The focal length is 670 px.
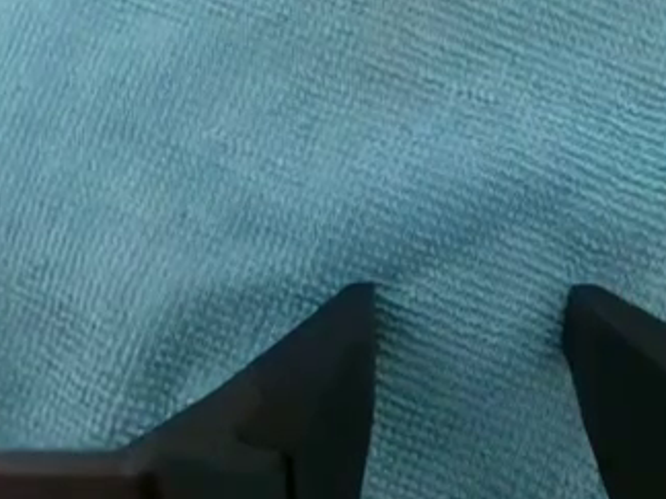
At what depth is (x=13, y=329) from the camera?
114 mm

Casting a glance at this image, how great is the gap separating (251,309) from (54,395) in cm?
3.5

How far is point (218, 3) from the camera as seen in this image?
4.48 inches

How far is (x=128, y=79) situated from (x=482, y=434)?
82 mm

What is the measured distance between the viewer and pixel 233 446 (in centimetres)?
6.3

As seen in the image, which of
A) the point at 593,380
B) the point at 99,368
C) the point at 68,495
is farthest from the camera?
the point at 99,368

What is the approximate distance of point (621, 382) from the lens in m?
0.082

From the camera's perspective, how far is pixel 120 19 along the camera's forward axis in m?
0.116

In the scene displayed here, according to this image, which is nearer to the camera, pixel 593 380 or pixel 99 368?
pixel 593 380

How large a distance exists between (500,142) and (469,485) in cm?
5.3

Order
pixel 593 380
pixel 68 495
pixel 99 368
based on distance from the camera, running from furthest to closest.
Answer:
pixel 99 368 → pixel 593 380 → pixel 68 495

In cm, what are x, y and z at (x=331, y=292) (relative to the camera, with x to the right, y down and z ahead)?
(0.0, 0.7, 10.8)

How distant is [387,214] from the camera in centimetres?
10.3

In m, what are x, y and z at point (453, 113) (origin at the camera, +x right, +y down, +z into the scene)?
(0.020, -0.022, 0.106)

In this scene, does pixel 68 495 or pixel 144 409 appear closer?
pixel 68 495

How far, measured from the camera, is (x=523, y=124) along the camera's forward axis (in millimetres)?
103

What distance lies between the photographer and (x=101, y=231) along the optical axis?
0.113 metres

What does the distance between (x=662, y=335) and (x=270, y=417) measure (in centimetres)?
5.1

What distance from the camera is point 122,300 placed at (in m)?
0.111

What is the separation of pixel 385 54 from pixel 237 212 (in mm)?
36

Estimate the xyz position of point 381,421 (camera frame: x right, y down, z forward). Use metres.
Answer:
(0.008, 0.027, 0.107)

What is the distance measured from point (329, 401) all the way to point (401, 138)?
4.7 centimetres
